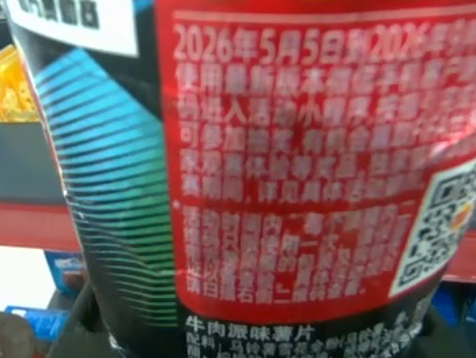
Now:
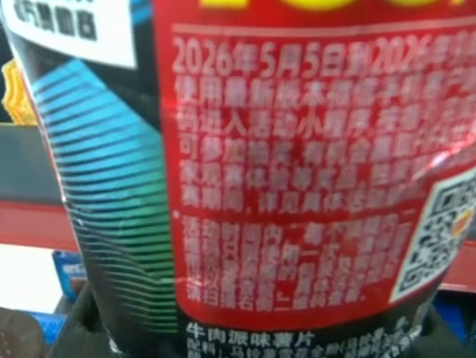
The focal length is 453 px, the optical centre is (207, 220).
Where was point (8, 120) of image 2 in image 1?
out of view
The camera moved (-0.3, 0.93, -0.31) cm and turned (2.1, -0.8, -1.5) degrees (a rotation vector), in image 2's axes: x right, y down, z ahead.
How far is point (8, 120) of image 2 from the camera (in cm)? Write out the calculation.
Same point in image 1: out of view, so can't triangulate
Depth ≈ 43.1 cm
